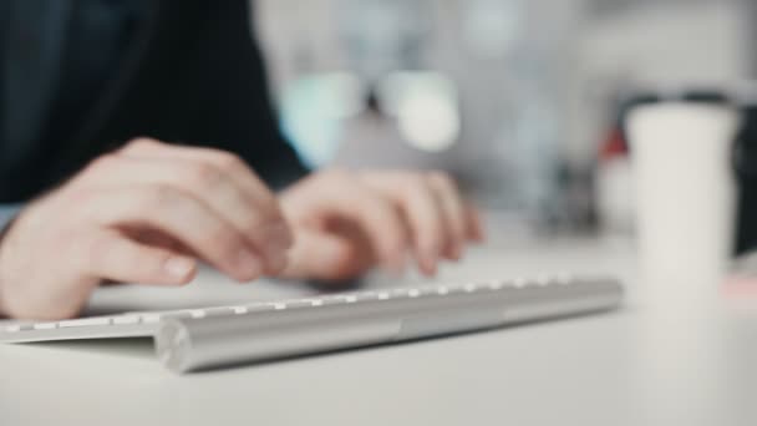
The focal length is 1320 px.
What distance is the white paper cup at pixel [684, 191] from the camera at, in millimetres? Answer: Estimated at 790 millimetres.
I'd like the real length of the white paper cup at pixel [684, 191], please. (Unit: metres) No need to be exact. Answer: About 0.11 metres.
